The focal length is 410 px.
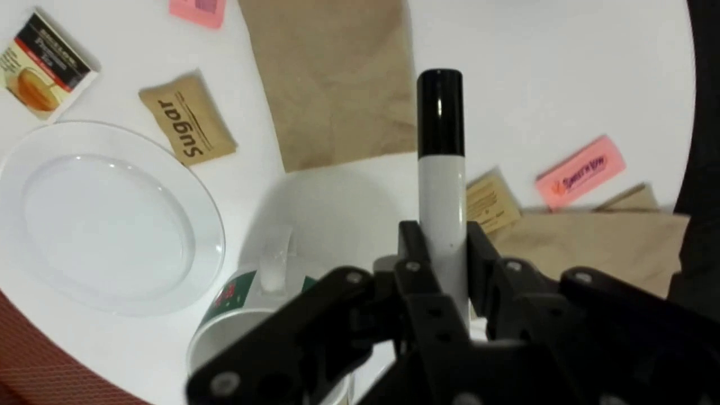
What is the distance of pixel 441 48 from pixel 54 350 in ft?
3.015

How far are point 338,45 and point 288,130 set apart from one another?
0.071 metres

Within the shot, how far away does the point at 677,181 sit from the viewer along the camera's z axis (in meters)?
0.324

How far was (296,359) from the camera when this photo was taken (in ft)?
0.299

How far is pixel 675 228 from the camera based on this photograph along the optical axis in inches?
13.07

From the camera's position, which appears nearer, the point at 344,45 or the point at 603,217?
the point at 344,45

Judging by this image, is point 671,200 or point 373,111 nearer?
point 373,111

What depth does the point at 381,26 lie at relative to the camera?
27.1cm

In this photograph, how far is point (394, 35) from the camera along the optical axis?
273mm

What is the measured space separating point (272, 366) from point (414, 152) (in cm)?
24.4

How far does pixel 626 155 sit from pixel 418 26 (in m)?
0.187

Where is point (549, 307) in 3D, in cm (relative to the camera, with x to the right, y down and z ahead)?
(4.5, 2.5, 10.0)

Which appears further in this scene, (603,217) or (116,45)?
(603,217)

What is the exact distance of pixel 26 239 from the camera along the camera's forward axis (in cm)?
35.2

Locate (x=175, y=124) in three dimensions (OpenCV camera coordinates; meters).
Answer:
(-0.138, -0.058, 0.305)

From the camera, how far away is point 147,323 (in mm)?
398

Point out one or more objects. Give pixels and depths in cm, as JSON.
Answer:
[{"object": "napkin", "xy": [337, 84], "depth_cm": 28.7}, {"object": "marker", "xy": [442, 189], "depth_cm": 15.2}]

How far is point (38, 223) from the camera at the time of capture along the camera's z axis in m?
0.344
